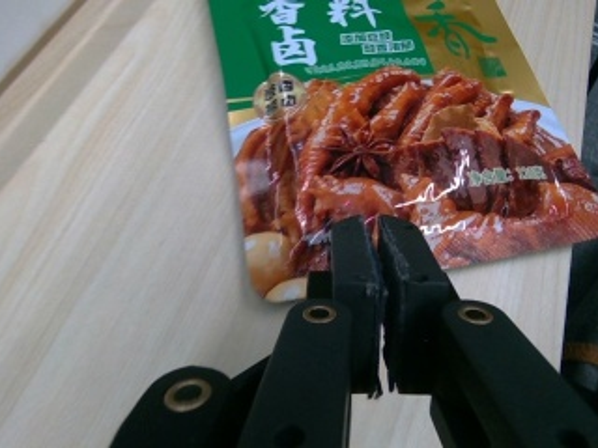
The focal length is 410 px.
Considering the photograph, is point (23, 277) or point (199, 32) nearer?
point (23, 277)

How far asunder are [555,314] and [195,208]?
161 mm

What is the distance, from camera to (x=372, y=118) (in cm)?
18.4

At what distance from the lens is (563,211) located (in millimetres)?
171

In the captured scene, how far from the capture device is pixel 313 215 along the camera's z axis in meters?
0.167

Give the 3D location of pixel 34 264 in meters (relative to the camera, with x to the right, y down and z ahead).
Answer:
(-0.103, 0.016, 0.169)

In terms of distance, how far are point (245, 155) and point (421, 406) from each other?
125 mm

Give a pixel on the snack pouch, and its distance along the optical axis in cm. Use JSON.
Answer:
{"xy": [406, 159], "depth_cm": 17.5}

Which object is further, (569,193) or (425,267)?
(569,193)

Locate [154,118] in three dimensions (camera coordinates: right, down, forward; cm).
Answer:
(-6.7, -4.9, 19.5)

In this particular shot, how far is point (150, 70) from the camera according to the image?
0.206 meters

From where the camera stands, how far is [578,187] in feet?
0.577

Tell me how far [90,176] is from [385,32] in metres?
0.157

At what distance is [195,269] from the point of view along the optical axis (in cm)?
16.9

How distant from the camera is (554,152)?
0.184 m

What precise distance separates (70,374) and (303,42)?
17.4 centimetres

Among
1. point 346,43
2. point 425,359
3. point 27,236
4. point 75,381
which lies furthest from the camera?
point 346,43

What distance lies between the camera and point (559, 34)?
22.0cm
